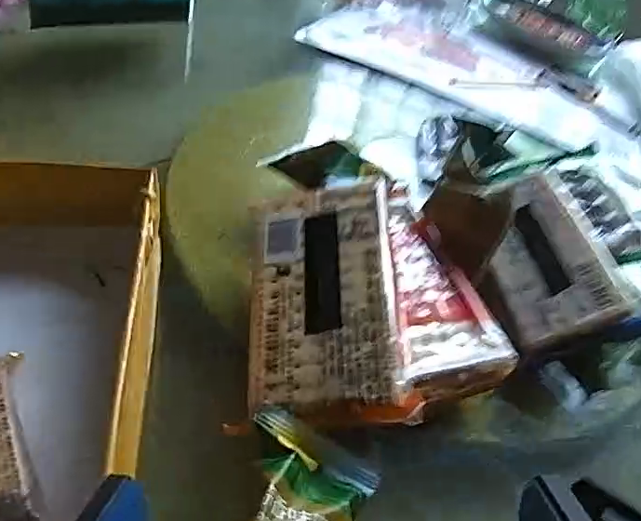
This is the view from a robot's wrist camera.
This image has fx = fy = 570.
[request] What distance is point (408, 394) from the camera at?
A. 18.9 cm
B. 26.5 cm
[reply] A
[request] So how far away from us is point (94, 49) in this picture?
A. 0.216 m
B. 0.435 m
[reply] B
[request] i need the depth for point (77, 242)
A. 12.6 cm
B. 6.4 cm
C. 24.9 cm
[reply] C
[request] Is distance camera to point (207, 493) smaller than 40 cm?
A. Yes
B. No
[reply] A
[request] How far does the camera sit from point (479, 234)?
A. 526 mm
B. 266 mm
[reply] B
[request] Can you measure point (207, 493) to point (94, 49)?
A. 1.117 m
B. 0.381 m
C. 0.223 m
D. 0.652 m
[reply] B
